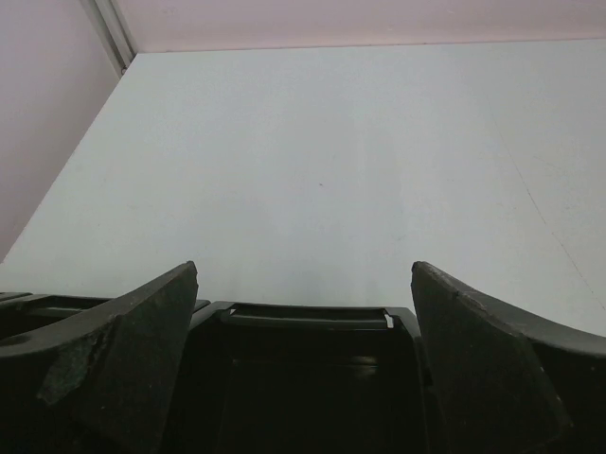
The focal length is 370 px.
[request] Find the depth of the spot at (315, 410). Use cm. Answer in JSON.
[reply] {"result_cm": 21.2}
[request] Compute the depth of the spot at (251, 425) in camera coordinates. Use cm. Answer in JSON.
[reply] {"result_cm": 20.9}
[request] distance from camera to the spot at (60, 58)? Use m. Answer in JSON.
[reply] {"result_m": 0.425}
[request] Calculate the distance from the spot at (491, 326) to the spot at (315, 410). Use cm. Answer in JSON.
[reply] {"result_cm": 15.4}
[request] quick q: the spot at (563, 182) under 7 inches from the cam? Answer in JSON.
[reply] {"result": false}
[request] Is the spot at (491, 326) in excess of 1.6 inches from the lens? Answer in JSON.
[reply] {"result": true}
